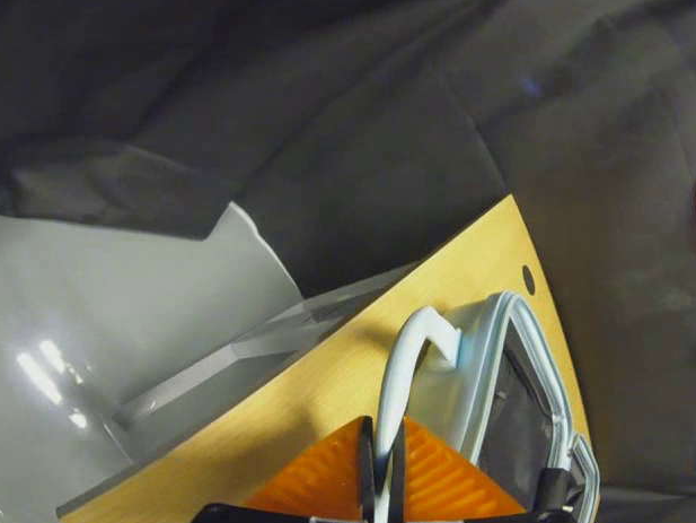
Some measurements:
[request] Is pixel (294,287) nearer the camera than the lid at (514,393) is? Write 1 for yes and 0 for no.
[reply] 0
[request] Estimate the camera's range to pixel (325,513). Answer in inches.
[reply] Roughly 2.8 in
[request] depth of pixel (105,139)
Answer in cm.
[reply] Roughly 46.9 cm
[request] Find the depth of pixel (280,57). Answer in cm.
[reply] Roughly 45.8 cm
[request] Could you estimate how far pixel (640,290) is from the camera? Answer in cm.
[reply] Roughly 49.7 cm
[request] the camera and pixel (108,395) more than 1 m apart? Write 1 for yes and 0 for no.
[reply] 0
